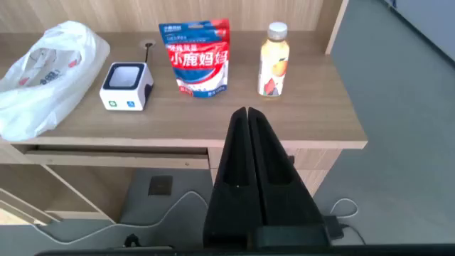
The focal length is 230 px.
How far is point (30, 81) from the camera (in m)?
0.622
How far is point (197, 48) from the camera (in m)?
0.518
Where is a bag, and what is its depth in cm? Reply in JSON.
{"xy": [196, 40], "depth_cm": 50.4}
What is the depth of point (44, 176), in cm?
100.1
